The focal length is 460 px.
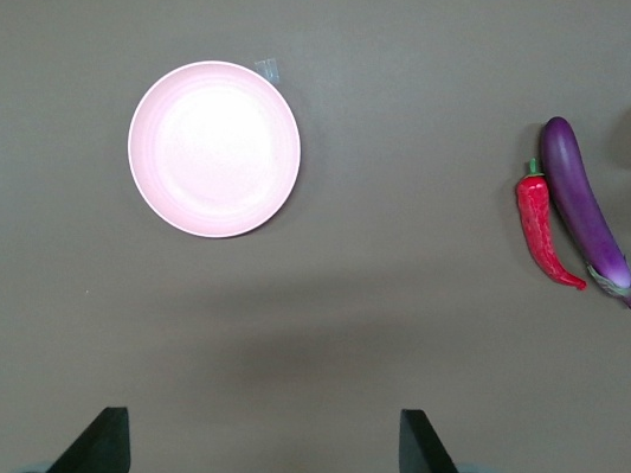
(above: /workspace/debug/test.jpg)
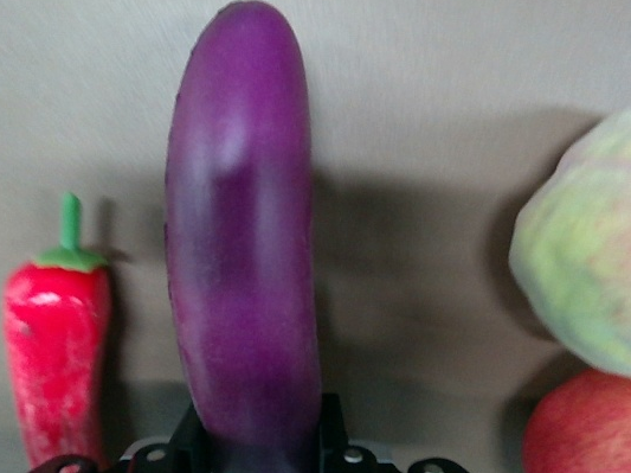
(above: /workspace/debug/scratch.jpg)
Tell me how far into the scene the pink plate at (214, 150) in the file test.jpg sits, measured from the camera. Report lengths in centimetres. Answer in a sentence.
The camera is 53.4 cm from the pink plate at (214, 150) in the file test.jpg.

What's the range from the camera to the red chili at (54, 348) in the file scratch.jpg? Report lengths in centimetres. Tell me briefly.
About 13.0 cm.

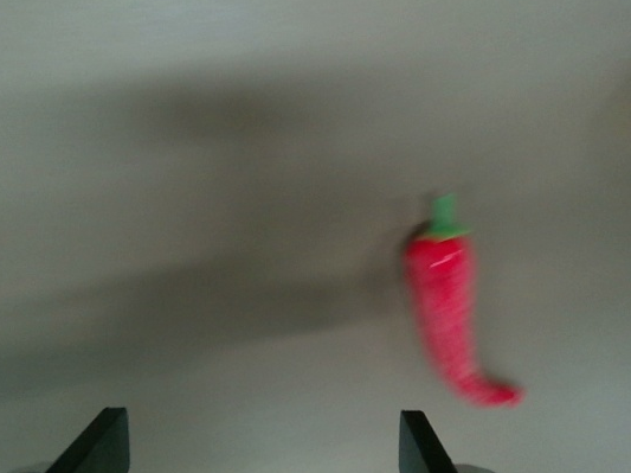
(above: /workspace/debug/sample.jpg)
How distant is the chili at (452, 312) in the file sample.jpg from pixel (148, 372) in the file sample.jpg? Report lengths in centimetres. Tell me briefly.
Straight line: 17.1 cm.

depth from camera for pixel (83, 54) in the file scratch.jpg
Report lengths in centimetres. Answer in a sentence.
It's about 13.7 cm away.

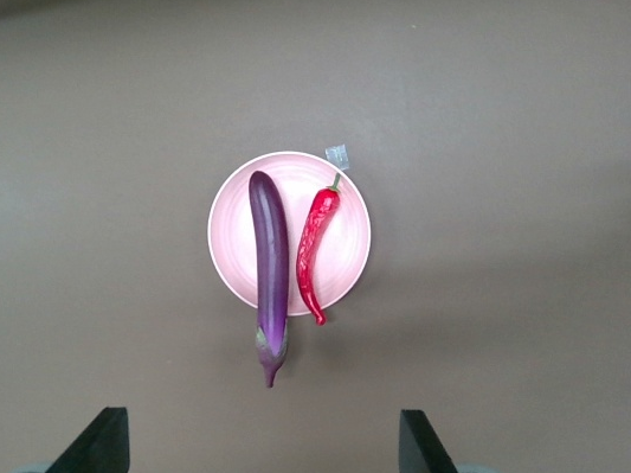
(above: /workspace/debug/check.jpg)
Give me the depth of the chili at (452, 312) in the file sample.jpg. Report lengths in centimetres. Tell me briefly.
About 25.0 cm.

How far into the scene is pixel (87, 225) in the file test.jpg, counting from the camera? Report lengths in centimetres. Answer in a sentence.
Its depth is about 55.1 cm.

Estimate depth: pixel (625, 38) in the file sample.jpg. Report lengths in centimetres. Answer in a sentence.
It's roughly 23.7 cm from the lens.

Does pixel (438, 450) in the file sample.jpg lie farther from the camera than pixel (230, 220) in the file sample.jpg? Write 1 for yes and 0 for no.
0

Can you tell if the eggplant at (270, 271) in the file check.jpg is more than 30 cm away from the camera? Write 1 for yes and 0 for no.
1

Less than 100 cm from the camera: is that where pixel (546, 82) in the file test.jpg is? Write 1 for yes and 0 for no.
1

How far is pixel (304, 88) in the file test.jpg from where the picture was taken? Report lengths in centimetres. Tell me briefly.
53.6 cm from the camera.

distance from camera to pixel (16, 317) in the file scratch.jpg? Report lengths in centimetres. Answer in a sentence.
I'd estimate 12.7 cm.

